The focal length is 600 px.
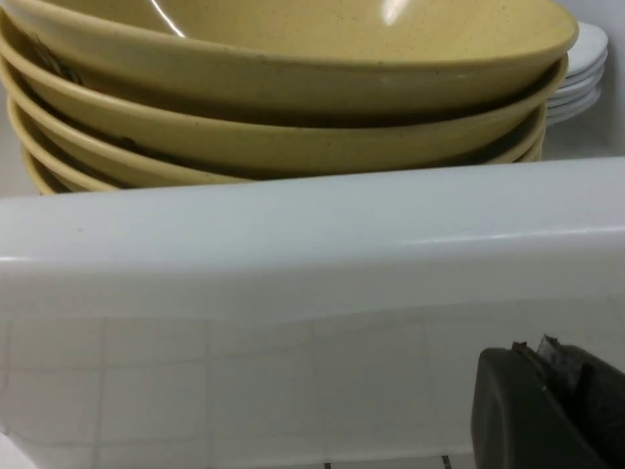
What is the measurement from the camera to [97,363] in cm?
17.9

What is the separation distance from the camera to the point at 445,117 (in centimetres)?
17.9

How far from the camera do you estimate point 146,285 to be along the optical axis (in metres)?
0.131

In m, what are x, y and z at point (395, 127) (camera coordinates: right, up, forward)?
(0.024, 0.031, 0.175)

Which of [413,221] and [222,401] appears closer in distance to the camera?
[413,221]

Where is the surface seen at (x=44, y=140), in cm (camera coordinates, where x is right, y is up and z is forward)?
(-9.2, 3.2, 20.4)

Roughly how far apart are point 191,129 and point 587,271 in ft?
0.346

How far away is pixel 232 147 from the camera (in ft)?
0.547

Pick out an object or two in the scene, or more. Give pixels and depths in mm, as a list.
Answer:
- bowls (273,75): 153 mm

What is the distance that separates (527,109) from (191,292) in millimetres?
125

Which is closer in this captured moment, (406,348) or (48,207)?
(48,207)

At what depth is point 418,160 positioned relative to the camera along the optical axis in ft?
0.596

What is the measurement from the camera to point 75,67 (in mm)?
173

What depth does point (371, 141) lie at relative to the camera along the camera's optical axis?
0.167m

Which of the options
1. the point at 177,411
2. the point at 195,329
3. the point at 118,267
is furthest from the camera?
the point at 177,411

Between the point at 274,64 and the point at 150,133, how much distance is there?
0.043m

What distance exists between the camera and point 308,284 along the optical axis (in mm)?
132

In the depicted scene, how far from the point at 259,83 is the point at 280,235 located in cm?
4.5
